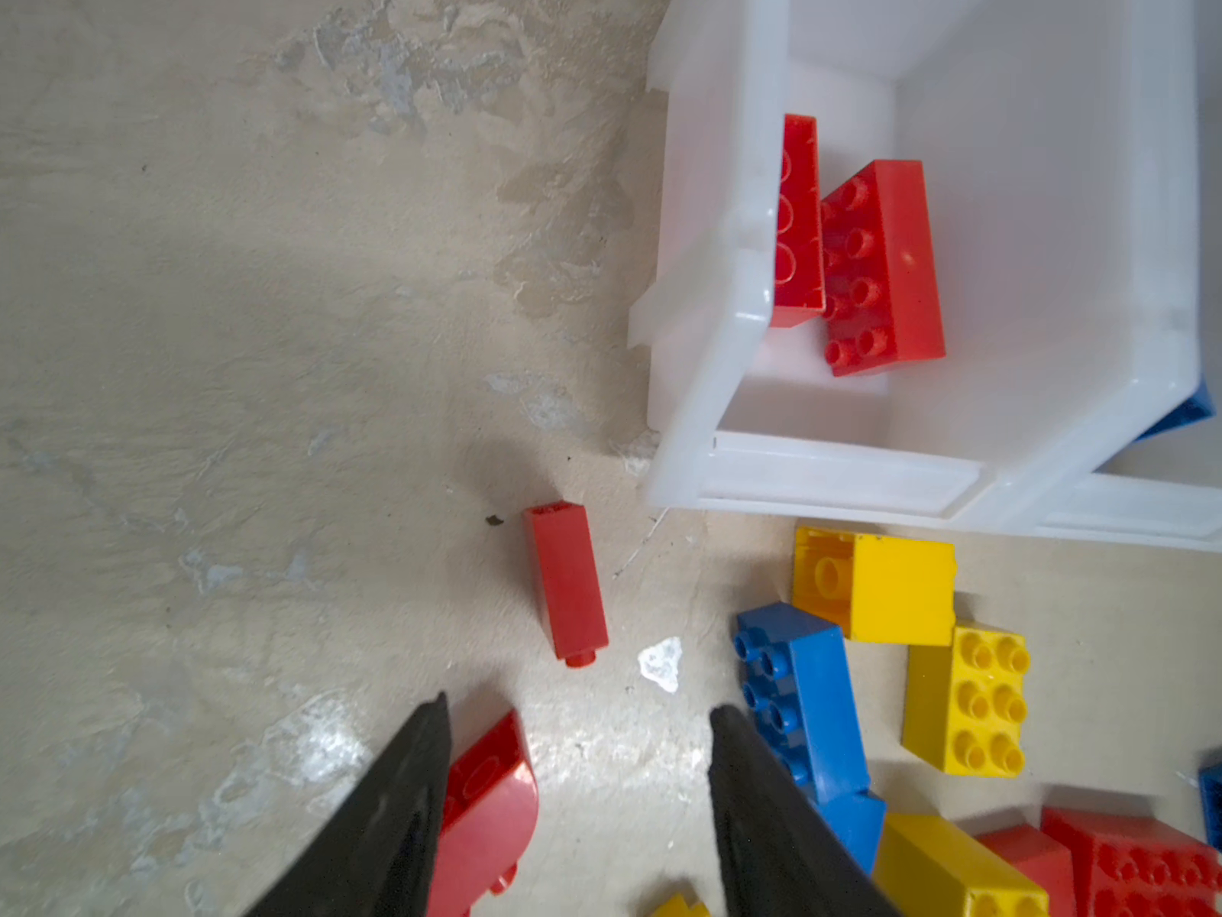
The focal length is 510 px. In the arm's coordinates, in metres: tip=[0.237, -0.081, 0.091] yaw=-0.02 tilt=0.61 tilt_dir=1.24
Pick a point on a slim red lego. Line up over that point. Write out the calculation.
Slim red lego: at (557, 529)
Spot straight below the gripper: (527, 636)
Gap right in the picture ≈ 0.004 m
Gap up in the picture ≈ 0.034 m
Picture right, in the arm's axes = (cos(yaw), sin(yaw)) = (cos(-0.02), sin(-0.02)) = (1.000, -0.020)
Picture up, in the arm's axes = (-sin(yaw), cos(yaw)) = (0.020, 1.000)
Move = gap right × picture right + gap up × picture up = 0.004 × (1.000, -0.020) + 0.034 × (0.020, 1.000) = (0.005, 0.034) m
Target = tip + move = (0.237, -0.081) + (0.005, 0.034) = (0.242, -0.047) m
Distance to move = √(0.005² + 0.034²) = 0.034 m
Lined up to begin with (within 0.02 m)? 0.034 ≥ 0.02, so no
